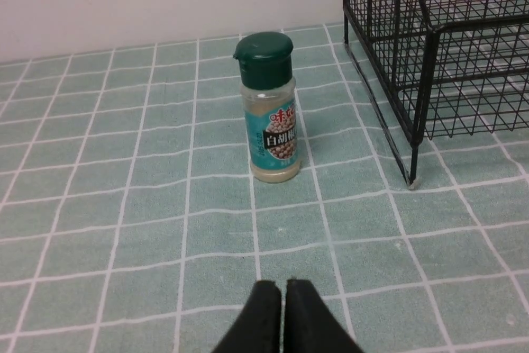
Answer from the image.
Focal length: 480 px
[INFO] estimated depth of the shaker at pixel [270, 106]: 32 cm
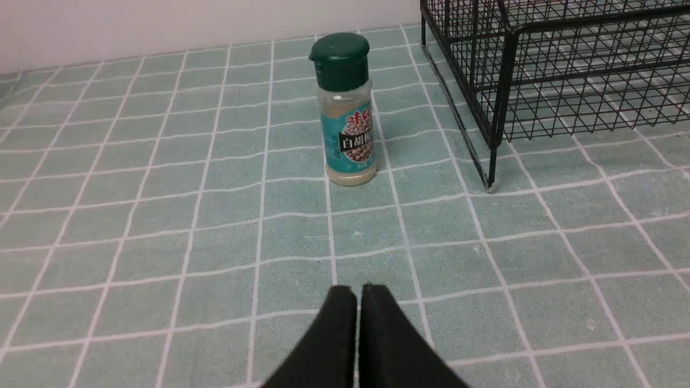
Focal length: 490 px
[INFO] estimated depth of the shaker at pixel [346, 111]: 32 cm
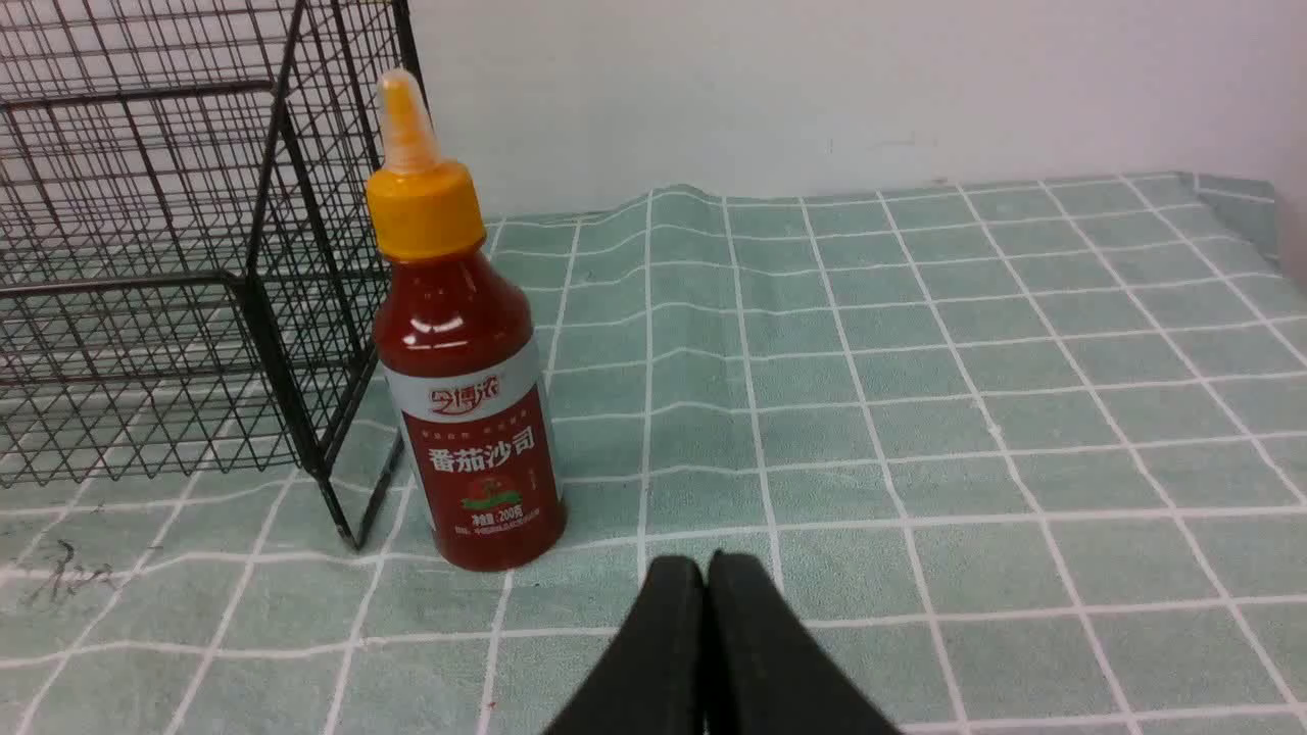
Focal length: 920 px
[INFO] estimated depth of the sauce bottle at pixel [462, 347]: 29 cm
